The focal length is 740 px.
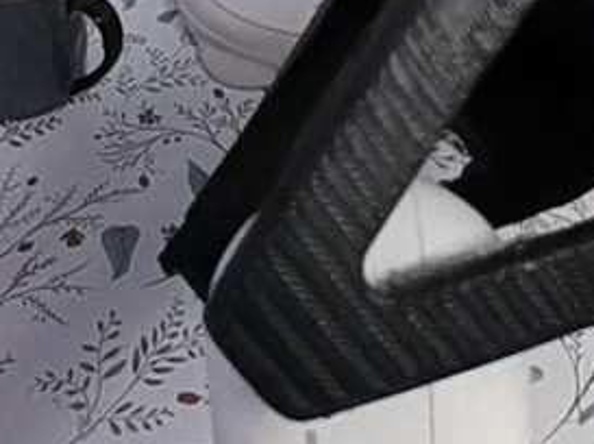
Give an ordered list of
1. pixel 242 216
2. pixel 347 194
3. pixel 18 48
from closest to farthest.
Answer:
1. pixel 347 194
2. pixel 242 216
3. pixel 18 48

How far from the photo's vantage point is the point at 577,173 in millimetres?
129

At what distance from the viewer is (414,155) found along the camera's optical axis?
7.0cm

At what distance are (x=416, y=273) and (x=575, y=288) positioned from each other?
0.66 inches

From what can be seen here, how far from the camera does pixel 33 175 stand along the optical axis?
0.388m

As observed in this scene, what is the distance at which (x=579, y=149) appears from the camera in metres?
0.128

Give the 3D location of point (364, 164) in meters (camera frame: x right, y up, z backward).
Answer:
(0.006, 0.005, -0.070)

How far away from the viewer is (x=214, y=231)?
11.5 cm

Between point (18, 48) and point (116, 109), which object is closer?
point (18, 48)

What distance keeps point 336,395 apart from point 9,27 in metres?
0.340

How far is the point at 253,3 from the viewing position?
0.468m

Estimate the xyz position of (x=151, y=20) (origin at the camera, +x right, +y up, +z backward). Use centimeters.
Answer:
(-10.1, 13.5, -48.9)

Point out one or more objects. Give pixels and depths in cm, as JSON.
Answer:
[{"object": "dark mug", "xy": [14, 20], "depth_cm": 35.3}]

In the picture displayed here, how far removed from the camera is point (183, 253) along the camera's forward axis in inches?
4.56

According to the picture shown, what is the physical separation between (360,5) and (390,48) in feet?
0.183

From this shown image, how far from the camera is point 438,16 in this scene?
0.067m

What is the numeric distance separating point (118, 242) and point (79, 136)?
0.267 feet

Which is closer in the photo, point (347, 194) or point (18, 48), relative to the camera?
point (347, 194)
